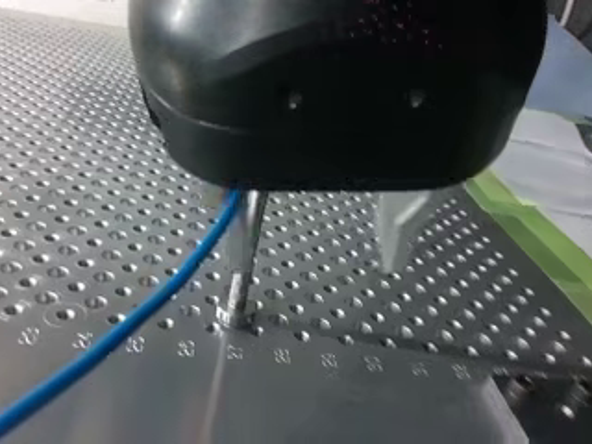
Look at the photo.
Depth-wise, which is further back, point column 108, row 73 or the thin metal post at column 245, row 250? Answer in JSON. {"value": "point column 108, row 73"}
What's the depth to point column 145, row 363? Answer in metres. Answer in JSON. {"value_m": 0.21}
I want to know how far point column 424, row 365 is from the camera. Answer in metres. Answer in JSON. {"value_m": 0.25}
